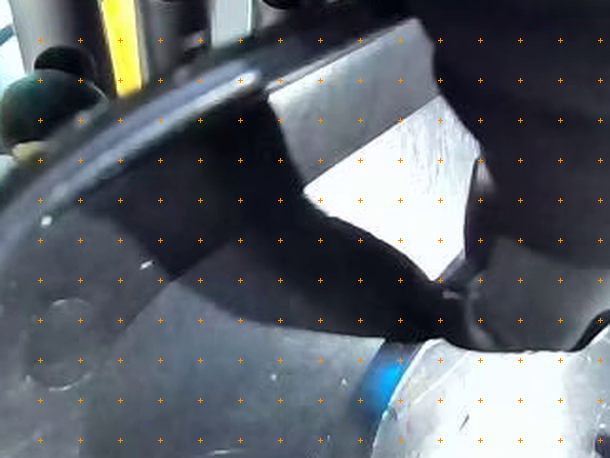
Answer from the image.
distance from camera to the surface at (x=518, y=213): 3.2 inches
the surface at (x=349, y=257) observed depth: 5.1 inches
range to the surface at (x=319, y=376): 5.4 inches
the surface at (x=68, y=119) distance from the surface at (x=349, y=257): 2.6 inches
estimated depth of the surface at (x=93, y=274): 3.6 inches
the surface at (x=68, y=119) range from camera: 3.6 inches
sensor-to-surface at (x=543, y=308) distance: 3.8 inches
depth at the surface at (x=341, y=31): 3.8 inches
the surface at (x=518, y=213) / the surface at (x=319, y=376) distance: 2.9 inches
